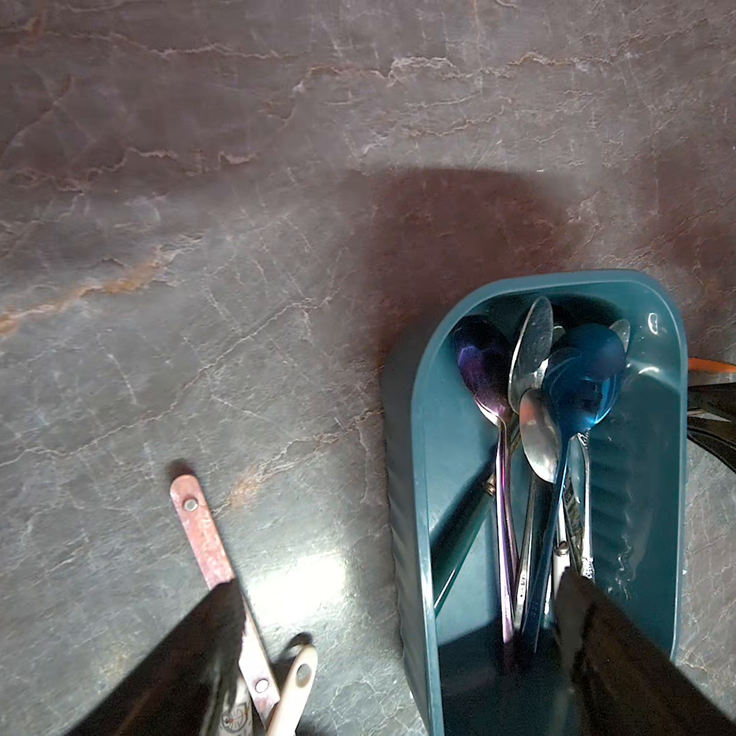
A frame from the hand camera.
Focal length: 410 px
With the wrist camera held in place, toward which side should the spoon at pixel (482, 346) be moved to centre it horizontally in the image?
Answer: left
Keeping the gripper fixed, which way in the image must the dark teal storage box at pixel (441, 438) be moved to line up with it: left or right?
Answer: left
